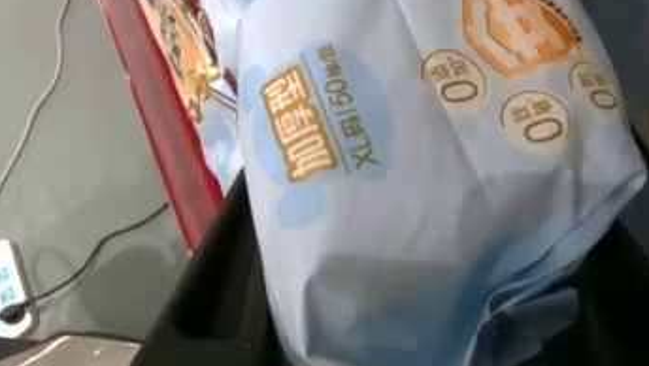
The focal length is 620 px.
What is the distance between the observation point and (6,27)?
1292 mm

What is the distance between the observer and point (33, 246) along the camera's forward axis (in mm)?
1165

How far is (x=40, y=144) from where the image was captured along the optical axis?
1.243 meters

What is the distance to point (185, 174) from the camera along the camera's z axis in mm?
224

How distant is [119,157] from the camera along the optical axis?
4.010 feet

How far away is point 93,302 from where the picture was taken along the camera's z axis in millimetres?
1115

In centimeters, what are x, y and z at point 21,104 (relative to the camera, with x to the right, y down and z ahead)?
(-60.3, -15.7, 126.3)

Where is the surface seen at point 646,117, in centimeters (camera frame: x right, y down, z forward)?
(10.0, -2.0, 18.6)

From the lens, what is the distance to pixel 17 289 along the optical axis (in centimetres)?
110.3

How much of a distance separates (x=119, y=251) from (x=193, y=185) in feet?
3.241

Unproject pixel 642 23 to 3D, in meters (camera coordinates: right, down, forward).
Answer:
(0.092, -0.046, 0.174)

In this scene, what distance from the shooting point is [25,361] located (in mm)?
836

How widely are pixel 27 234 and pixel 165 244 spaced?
262 mm

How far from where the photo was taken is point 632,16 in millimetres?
177

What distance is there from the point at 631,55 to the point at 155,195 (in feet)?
3.544
